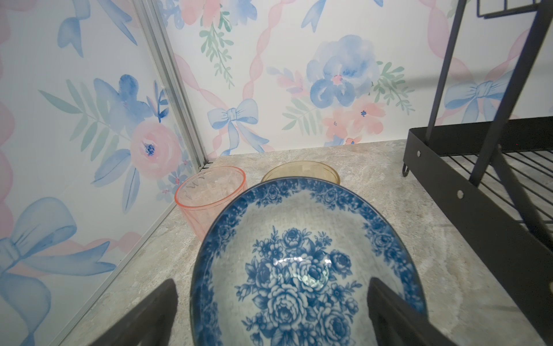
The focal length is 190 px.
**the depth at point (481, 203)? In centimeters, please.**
16.9 centimeters.

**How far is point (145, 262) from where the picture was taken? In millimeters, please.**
267 millimeters.

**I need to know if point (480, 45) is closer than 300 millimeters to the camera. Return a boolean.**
False

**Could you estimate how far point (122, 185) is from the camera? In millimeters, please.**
352 millimeters.

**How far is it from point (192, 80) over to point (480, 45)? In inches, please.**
24.5 inches.

